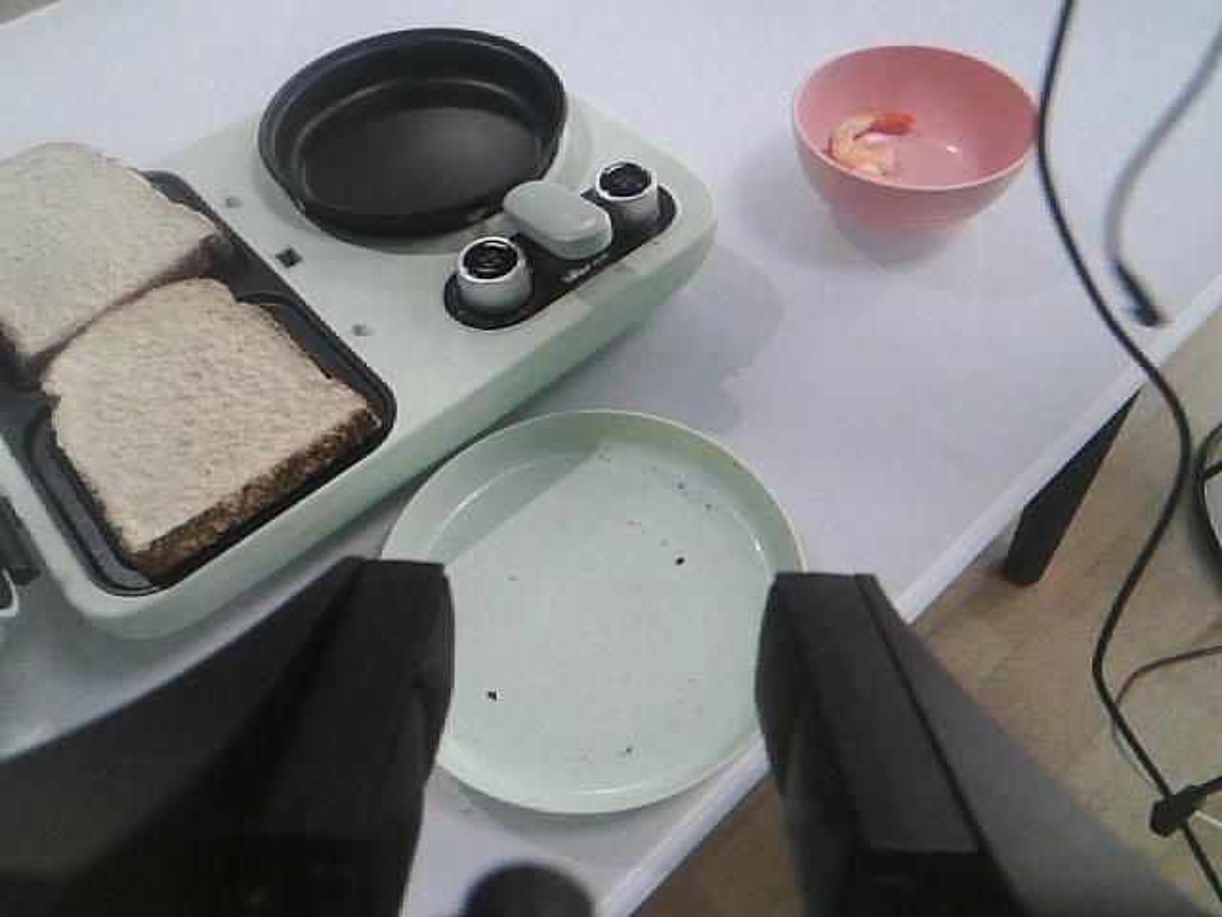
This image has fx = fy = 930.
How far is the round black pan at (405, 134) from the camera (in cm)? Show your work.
True span ~ 16.3 cm
Edges: (258, 138), (563, 125)
Span in pixels = sqrt((563 - 258)**2 + (138 - 125)**2) = 305 px
Distance from the camera = focal length * true span / span in pixels = 930 * 16.3 / 305 = 49.7 cm
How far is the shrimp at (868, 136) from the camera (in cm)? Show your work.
True span ~ 3.6 cm
Edges: (839, 124), (894, 147)
Span in pixels = sqrt((894 - 839)**2 + (147 - 124)**2) = 60 px
Distance from the camera = focal length * true span / span in pixels = 930 * 3.6 / 60 = 55.8 cm
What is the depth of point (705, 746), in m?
0.371
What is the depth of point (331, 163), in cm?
52.6
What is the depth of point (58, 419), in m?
0.401
